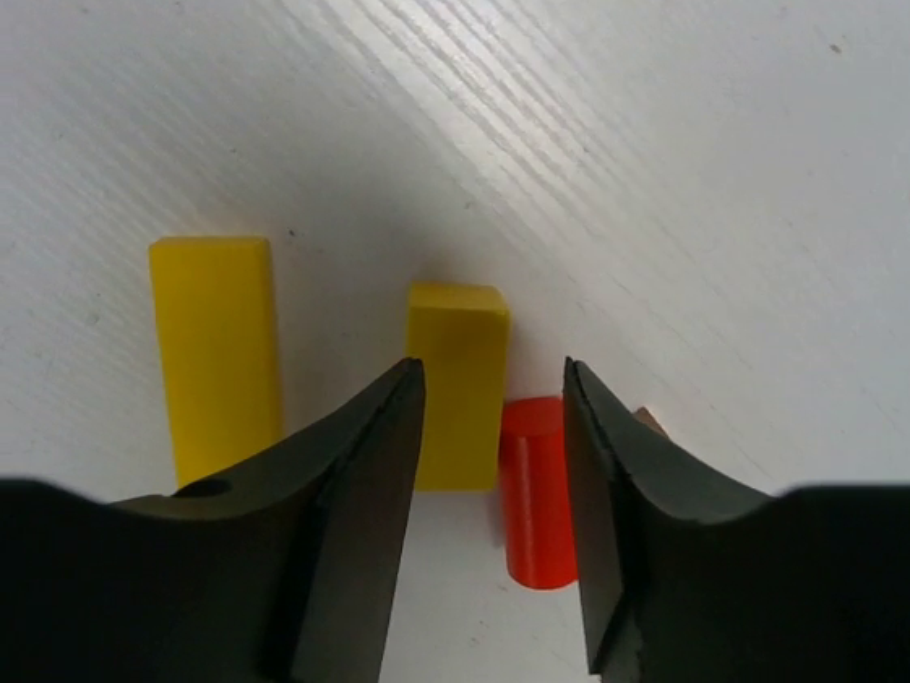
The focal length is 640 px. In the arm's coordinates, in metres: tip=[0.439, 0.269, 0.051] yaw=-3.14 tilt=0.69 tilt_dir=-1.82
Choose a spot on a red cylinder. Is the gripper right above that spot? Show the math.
Red cylinder: pixel (536, 489)
Where the gripper would land: (486, 361)
Error right in the picture ≈ 0.014 m
Error up in the picture ≈ -0.040 m
Picture right, in the arm's axes = (cos(yaw), sin(yaw)) = (cos(-3.14), sin(-3.14)) = (-1.000, -0.002)
Picture up, in the arm's axes = (-sin(yaw), cos(yaw)) = (0.002, -1.000)
Move = error right × picture right + error up × picture up = 0.014 × (-1.000, -0.002) + (-0.040) × (0.002, -1.000) = (-0.014, 0.040) m
New position = tip + move = (0.439, 0.269) + (-0.014, 0.040) = (0.425, 0.309) m
Length of the move = √((-0.014)² + 0.040²) = 0.042 m
Lined up (within 0.02 m)? 0.042 ≥ 0.02, so no
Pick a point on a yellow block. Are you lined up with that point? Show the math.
Yellow block: pixel (211, 281)
Where the gripper would land: (486, 361)
Error right in the picture ≈ -0.065 m
Error up in the picture ≈ 0.020 m
Picture right, in the arm's axes = (cos(yaw), sin(yaw)) = (cos(-3.14), sin(-3.14)) = (-1.000, -0.002)
Picture up, in the arm's axes = (-sin(yaw), cos(yaw)) = (0.002, -1.000)
Move = error right × picture right + error up × picture up = -0.065 × (-1.000, -0.002) + 0.020 × (0.002, -1.000) = (0.065, -0.020) m
New position = tip + move = (0.439, 0.269) + (0.065, -0.020) = (0.504, 0.249) m
Length of the move = √(0.065² + (-0.020)²) = 0.068 m
Lined up (within 0.02 m)? 0.068 ≥ 0.02, so no
